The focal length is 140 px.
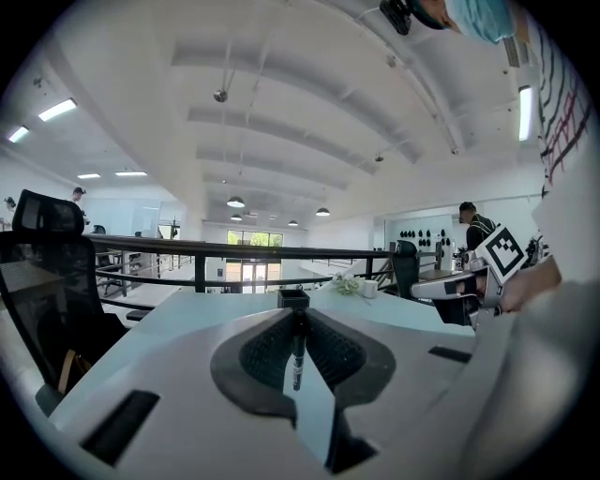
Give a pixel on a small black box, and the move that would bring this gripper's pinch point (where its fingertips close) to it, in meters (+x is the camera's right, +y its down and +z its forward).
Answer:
[292,298], offset (-0.029, 0.137, 0.325)

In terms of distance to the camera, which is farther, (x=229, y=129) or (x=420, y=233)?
(x=420, y=233)

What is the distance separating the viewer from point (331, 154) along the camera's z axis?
387.6cm

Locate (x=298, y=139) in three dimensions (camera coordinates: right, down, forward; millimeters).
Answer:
(0, -2728, 3386)

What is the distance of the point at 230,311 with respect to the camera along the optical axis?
54.9 centimetres

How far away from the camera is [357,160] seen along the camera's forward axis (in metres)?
4.279

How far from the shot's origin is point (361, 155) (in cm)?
396.4

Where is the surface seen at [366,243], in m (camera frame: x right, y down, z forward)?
(2.793, 0.162, 5.540)

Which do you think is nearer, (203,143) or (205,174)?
(203,143)

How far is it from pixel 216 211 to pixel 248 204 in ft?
5.414

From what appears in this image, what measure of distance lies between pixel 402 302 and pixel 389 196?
498.4cm

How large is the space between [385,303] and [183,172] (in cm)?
507.6

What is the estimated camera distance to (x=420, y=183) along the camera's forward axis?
341.3 cm

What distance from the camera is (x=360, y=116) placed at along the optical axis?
2.266 m

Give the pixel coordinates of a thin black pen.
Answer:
[295, 354]

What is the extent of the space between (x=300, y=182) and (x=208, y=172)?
3.763 metres

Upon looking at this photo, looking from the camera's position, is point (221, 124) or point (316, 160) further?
point (316, 160)

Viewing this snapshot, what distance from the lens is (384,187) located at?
4.580 metres

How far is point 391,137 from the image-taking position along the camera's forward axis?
2.664 meters
